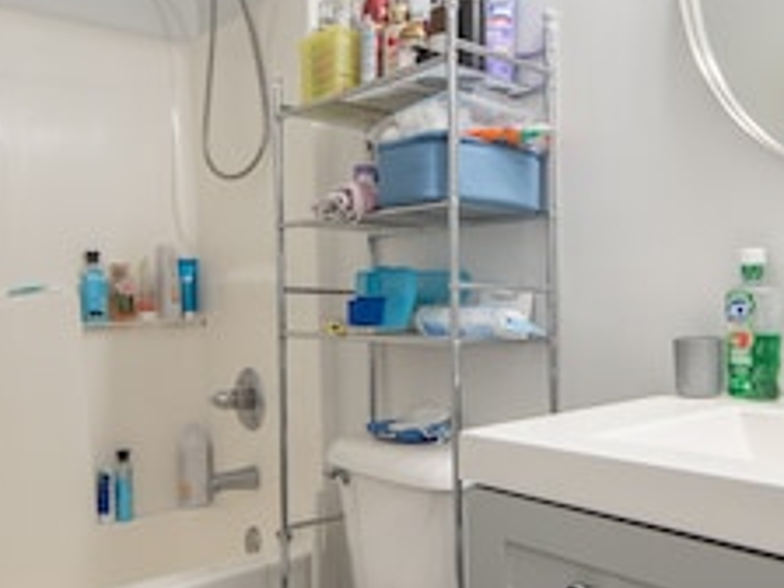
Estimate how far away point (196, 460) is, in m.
2.410
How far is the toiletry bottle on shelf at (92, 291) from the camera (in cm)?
232.6
